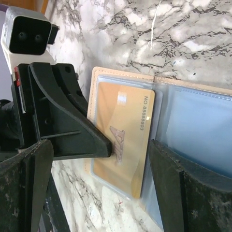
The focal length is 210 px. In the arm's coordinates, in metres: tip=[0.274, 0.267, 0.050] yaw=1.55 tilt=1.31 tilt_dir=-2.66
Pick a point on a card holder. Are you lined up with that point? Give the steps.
Card holder: pixel (216, 127)
Going straight down, the gripper lands at: (131, 143)
Error right in the image ~ 0.066 m
Error up in the image ~ 0.007 m
Image right, in the arm's axes = (cos(yaw), sin(yaw)) = (cos(1.55), sin(1.55)) = (0.021, 1.000)
Image up, in the arm's axes = (-sin(yaw), cos(yaw)) = (-1.000, 0.021)
Move = error right * image right + error up * image up = 0.066 * (0.021, 1.000) + 0.007 * (-1.000, 0.021) = (-0.006, 0.066) m
Goal = tip + move = (0.274, 0.267) + (-0.006, 0.066) = (0.268, 0.333) m
Length of the move = sqrt((-0.006)**2 + 0.066**2) = 0.066 m
Lined up (within 0.02 m)? 0.066 >= 0.02, so no
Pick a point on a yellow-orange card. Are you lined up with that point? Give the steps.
Yellow-orange card: pixel (127, 121)
Going straight down, the gripper lands at: (131, 143)
Error right in the image ~ 0.003 m
Error up in the image ~ 0.016 m
Image right, in the arm's axes = (cos(yaw), sin(yaw)) = (cos(1.55), sin(1.55)) = (0.021, 1.000)
Image up, in the arm's axes = (-sin(yaw), cos(yaw)) = (-1.000, 0.021)
Move = error right * image right + error up * image up = 0.003 * (0.021, 1.000) + 0.016 * (-1.000, 0.021) = (-0.016, 0.003) m
Goal = tip + move = (0.274, 0.267) + (-0.016, 0.003) = (0.258, 0.270) m
Length of the move = sqrt((-0.016)**2 + 0.003**2) = 0.016 m
Lined up (within 0.02 m)? 0.016 < 0.02, so yes
